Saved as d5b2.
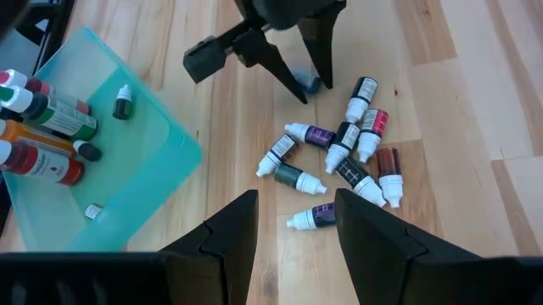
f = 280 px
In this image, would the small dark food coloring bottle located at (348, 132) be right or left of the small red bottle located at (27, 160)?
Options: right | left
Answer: right
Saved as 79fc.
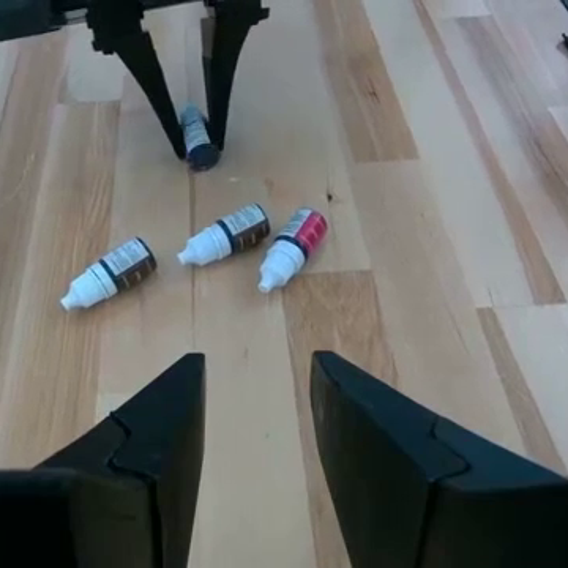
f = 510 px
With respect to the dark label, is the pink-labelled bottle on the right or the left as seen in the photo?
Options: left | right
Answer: right
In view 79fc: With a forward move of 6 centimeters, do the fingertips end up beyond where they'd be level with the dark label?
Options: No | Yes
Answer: No
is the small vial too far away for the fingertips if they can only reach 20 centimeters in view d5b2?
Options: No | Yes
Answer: No
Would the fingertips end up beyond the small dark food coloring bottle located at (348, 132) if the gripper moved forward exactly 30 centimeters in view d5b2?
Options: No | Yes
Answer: Yes
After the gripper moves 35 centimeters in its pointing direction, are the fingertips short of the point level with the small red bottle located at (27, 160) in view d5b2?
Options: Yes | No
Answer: No
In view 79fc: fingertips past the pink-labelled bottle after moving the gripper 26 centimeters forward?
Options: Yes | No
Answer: Yes
